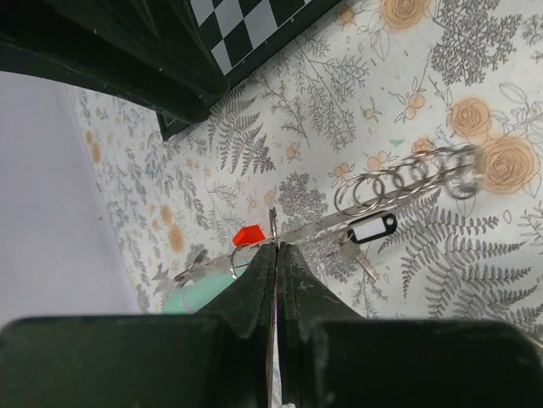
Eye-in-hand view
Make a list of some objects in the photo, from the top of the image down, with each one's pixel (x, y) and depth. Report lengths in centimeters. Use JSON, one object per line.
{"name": "key with black tag", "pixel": [380, 224], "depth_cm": 31.6}
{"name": "red plastic object", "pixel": [252, 234], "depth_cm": 40.4}
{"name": "key with black tag", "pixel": [350, 250], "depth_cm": 33.9}

